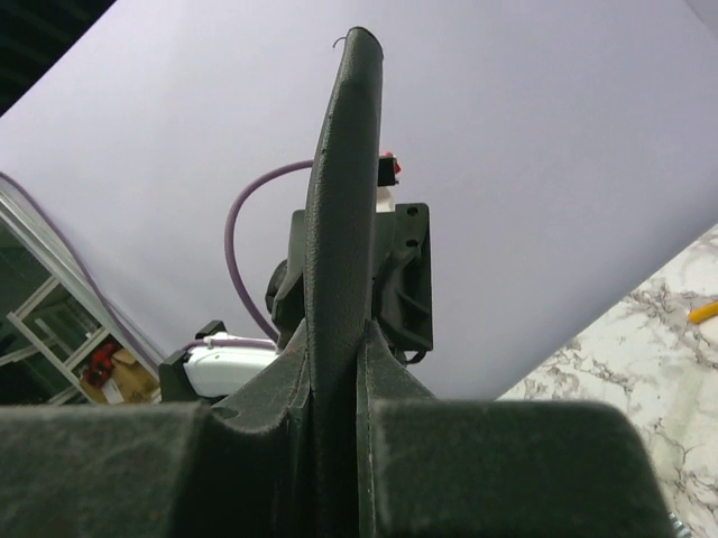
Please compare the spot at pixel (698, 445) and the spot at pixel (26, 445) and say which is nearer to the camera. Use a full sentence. In the depth comparison of the spot at pixel (698, 445) and the spot at pixel (26, 445), the closer one is the spot at pixel (26, 445).
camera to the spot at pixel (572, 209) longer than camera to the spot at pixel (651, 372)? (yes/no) Yes.
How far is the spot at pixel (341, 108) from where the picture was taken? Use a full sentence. From the viewpoint of this photo, the spot at pixel (341, 108) is 121 mm away.
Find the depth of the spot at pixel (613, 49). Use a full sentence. Measured from the camera, the spot at pixel (613, 49) is 695 mm away.
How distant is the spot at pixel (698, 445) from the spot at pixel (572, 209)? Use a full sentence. Going straight from the spot at pixel (572, 209) to the spot at pixel (698, 445) covers 418 mm.
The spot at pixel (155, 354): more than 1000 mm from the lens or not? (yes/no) No.
